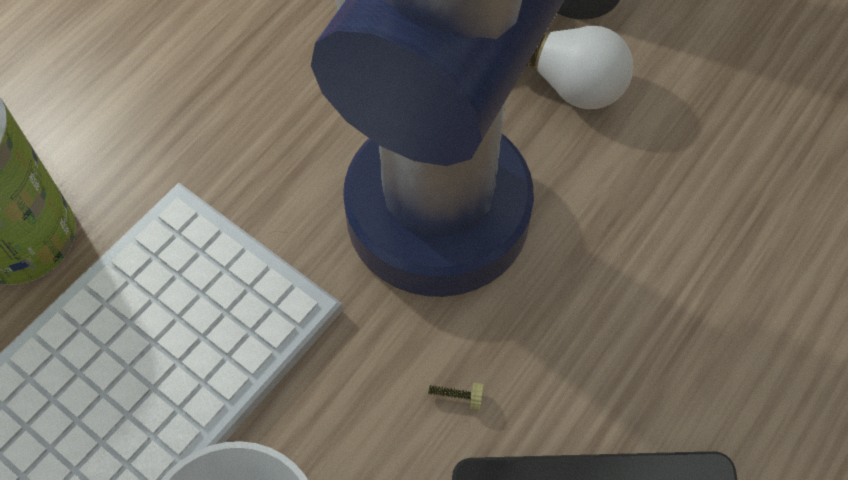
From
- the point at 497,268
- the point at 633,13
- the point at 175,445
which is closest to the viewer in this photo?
the point at 175,445

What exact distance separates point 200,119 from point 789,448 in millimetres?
404

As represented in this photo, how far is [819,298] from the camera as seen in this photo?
0.588 metres

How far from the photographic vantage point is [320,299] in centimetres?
57.3

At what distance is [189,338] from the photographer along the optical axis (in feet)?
1.834

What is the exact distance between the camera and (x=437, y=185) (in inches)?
20.44

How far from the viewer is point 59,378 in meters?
0.548

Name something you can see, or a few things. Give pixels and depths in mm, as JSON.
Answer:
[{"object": "bulb", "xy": [585, 65], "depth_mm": 609}]

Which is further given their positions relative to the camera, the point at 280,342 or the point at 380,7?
the point at 280,342

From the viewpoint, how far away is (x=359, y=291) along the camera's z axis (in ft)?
1.938

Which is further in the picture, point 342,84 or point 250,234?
point 250,234

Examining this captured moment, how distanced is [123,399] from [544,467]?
22.9cm

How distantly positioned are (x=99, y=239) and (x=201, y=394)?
0.129m

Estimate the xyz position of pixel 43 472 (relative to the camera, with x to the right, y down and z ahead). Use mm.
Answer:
(-198, 121, 524)

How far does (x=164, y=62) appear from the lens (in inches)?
26.33

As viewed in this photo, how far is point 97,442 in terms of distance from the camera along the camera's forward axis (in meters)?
0.535

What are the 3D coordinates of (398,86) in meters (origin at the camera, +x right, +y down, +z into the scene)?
(-0.011, -0.065, 0.427)

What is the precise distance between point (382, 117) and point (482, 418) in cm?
19.0
